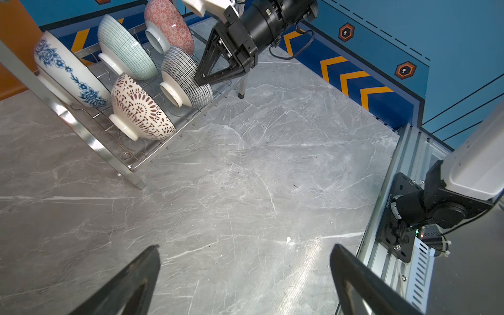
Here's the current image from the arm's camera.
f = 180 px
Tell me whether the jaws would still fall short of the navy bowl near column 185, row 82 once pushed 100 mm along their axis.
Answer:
yes
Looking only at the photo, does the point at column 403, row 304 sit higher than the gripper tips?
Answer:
no
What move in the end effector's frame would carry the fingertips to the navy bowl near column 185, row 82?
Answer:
100 mm left; 57 mm up; 248 mm forward
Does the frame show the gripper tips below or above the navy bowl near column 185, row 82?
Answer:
below
